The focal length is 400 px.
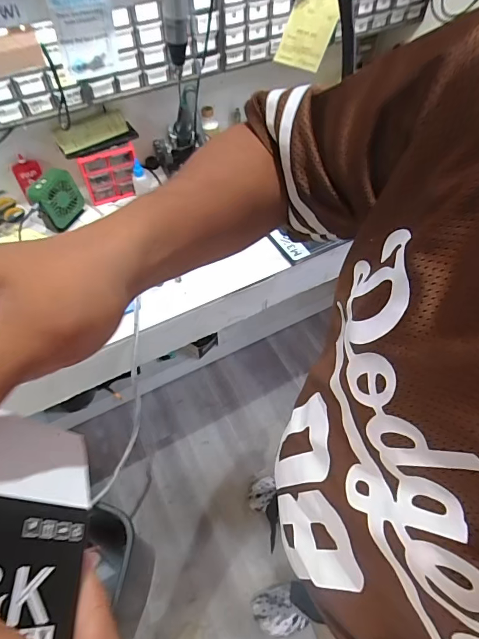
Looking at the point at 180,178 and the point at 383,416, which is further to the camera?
the point at 180,178

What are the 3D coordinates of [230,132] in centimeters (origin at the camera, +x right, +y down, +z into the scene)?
(-0.7, -15.2, 32.5)

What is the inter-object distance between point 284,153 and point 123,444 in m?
1.253

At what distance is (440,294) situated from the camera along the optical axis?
20.7 centimetres

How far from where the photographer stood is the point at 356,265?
298 millimetres

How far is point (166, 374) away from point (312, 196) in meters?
1.226

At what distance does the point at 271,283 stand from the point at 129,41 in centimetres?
50.5

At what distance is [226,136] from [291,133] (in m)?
0.055

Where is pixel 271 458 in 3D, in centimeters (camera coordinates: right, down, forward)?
(10.8, 47.5, 136.6)

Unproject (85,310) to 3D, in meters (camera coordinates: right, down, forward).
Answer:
(-0.061, -0.004, 0.159)

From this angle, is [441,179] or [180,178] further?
[180,178]

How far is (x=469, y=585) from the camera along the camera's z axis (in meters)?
0.180

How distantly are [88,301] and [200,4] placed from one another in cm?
75.5

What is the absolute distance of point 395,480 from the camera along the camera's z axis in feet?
0.752

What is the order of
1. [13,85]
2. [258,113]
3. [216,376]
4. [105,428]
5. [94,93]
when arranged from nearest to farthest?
[258,113] < [13,85] < [94,93] < [105,428] < [216,376]

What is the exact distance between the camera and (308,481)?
1.080 feet

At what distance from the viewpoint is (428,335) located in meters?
0.207

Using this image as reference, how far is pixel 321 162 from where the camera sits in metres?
0.288

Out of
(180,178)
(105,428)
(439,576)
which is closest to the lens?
(439,576)

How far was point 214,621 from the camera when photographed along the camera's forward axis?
112.6 centimetres

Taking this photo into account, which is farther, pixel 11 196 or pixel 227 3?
pixel 11 196

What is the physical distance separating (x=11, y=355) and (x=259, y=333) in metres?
1.466

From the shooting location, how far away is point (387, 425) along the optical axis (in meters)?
0.225
